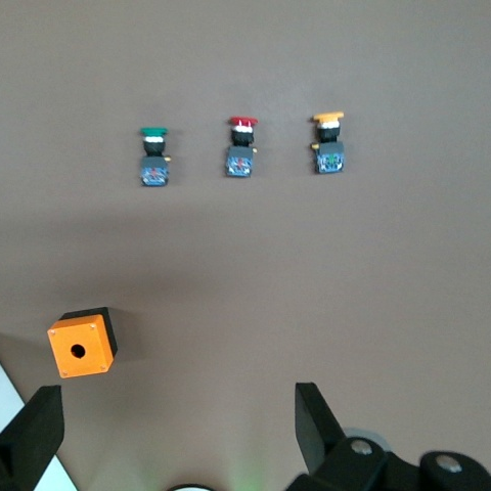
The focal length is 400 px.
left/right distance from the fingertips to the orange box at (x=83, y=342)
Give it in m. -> Left by 0.160 m.
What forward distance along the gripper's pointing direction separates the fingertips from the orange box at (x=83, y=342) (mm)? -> 392 mm.
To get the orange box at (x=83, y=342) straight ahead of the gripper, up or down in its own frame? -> Down.
